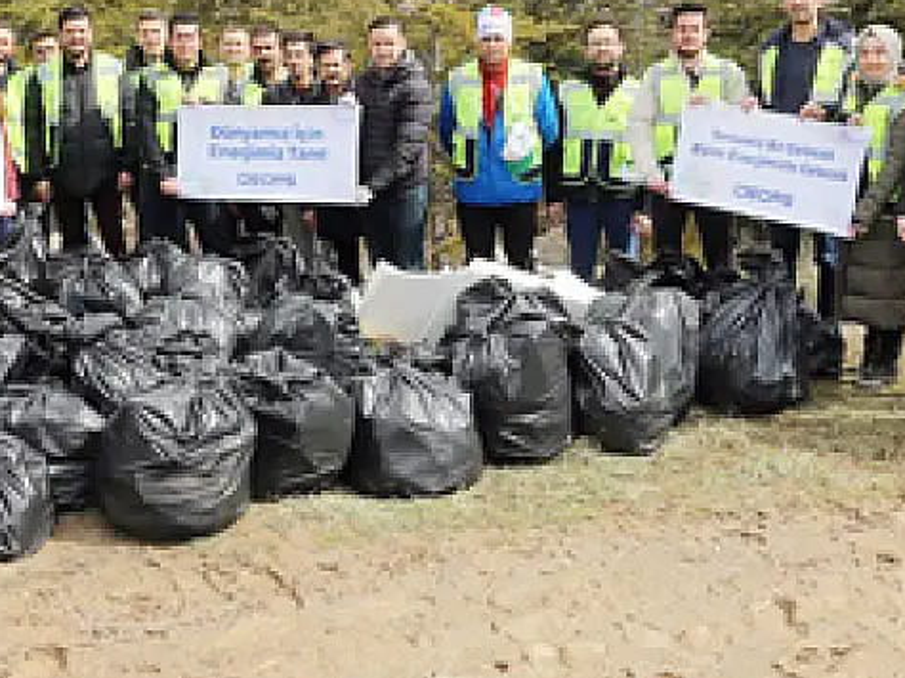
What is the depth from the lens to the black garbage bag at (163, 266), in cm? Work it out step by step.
Edge pixels: (126, 263), (191, 263)
True size across the line of sight ~ 33.4 cm
Size in pixels = 191 - 126 = 65 px
Focal length ~ 1380 px
Depth = focal length * true size / size in pixels = 1380 * 33.4 / 65 = 709.1 cm
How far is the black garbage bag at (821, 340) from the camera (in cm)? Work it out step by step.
Edge pixels: (811, 308), (816, 380)
True size across the line of sight ~ 36.6 cm
Size in pixels = sqrt((816 - 811)**2 + (380 - 308)**2) = 72 px
Depth = focal length * true size / size in pixels = 1380 * 36.6 / 72 = 701.5 cm
